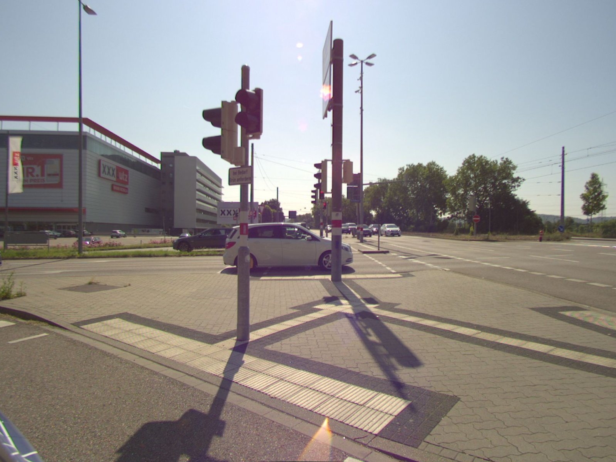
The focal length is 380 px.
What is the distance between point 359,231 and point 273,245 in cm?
2512

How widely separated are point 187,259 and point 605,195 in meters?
55.6

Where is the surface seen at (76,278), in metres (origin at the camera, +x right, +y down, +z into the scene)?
(-6.24, 1.25, 10.25)

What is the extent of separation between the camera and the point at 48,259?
17101 mm

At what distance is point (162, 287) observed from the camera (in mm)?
8797

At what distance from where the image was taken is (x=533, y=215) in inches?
2639

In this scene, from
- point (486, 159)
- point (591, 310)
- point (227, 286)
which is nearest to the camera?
point (591, 310)

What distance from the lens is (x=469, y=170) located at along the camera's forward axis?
74.1 meters

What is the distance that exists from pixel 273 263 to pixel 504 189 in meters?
63.6

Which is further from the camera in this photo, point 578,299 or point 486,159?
point 486,159

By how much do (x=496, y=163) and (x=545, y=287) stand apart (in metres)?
72.4

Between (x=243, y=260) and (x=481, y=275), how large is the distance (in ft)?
22.8

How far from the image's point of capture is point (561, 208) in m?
54.5

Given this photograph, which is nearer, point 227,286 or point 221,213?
point 227,286

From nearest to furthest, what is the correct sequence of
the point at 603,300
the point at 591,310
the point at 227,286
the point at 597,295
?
the point at 591,310, the point at 603,300, the point at 597,295, the point at 227,286

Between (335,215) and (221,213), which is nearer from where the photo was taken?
(335,215)

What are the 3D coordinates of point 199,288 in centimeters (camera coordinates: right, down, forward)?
(-253, 130, 892)

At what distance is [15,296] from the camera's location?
25.7 feet

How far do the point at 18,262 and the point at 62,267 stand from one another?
349 cm

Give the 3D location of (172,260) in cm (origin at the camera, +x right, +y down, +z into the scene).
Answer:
(-566, 119, 1590)

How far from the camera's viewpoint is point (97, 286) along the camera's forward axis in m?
8.85

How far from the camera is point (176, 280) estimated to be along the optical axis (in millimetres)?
9734

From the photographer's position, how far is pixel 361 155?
30.5 m
